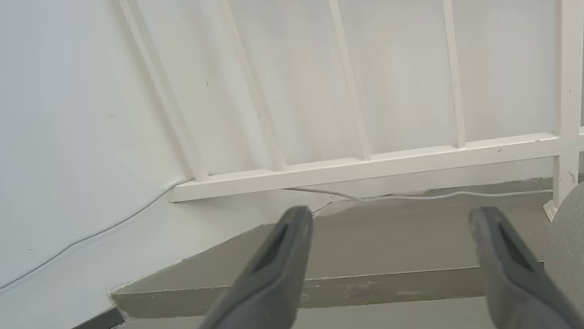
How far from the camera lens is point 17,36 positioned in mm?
834

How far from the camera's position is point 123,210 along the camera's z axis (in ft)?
3.145

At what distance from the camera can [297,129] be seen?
3.549 feet

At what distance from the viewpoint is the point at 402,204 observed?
97.1cm

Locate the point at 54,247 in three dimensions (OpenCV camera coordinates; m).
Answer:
(-0.467, 0.170, 0.923)

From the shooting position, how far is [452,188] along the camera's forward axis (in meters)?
0.957

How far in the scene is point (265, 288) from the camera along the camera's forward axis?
8.3 centimetres

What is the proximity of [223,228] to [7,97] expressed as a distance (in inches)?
19.33

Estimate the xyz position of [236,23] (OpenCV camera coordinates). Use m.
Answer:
(-0.093, -0.253, 0.786)

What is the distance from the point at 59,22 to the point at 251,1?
375 mm

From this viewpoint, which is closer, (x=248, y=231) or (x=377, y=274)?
(x=377, y=274)

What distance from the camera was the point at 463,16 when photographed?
0.854 m

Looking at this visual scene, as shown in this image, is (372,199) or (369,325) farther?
(372,199)

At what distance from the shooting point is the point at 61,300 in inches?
37.51

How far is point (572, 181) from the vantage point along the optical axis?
687 mm

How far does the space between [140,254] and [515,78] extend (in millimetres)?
942

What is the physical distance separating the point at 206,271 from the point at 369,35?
0.653m

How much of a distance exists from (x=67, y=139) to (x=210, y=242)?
375 millimetres

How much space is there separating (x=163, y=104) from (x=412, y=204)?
58.9cm

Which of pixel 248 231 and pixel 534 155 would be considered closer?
pixel 534 155

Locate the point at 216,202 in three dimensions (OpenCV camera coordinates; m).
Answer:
(-0.172, 0.094, 1.043)
